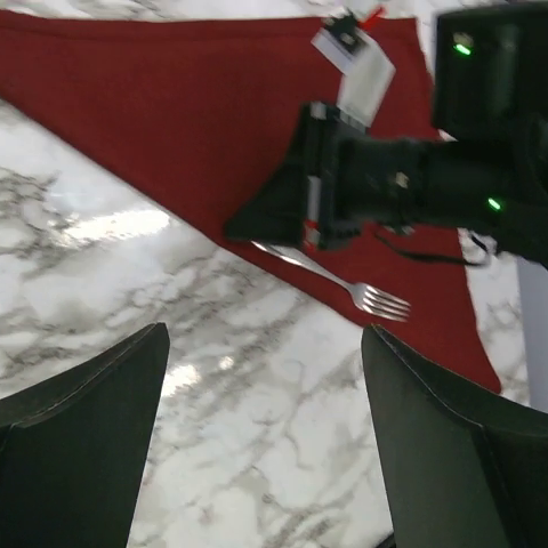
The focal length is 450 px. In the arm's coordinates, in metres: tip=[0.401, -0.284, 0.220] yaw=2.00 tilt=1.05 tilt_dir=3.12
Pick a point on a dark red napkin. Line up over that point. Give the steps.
Dark red napkin: pixel (184, 107)
Going straight down, the gripper lands at: (101, 312)
Error right in the picture ≈ 0.058 m
Error up in the picture ≈ 0.156 m
Picture right, in the arm's axes = (cos(yaw), sin(yaw)) = (cos(2.00), sin(2.00)) = (-0.416, 0.909)
Picture up, in the arm's axes = (-sin(yaw), cos(yaw)) = (-0.909, -0.416)
Move = error right * picture right + error up * picture up = 0.058 * (-0.416, 0.909) + 0.156 * (-0.909, -0.416) = (-0.166, -0.012) m
New position = tip + move = (0.401, -0.284) + (-0.166, -0.012) = (0.235, -0.296) m
Distance to move = sqrt((-0.166)^2 + (-0.012)^2) = 0.166 m
Lined up before moving (within 0.02 m)? 0.166 >= 0.02, so no
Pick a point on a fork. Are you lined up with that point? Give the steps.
Fork: pixel (375, 301)
Going straight down, the gripper lands at: (101, 312)
Error right in the picture ≈ 0.273 m
Error up in the picture ≈ 0.003 m
Picture right, in the arm's axes = (cos(yaw), sin(yaw)) = (cos(2.00), sin(2.00)) = (-0.416, 0.909)
Picture up, in the arm's axes = (-sin(yaw), cos(yaw)) = (-0.909, -0.416)
Move = error right * picture right + error up * picture up = 0.273 * (-0.416, 0.909) + 0.003 * (-0.909, -0.416) = (-0.116, 0.247) m
New position = tip + move = (0.401, -0.284) + (-0.116, 0.247) = (0.285, -0.037) m
Distance to move = sqrt((-0.116)^2 + 0.247^2) = 0.273 m
Lined up (within 0.02 m)? 0.273 >= 0.02, so no
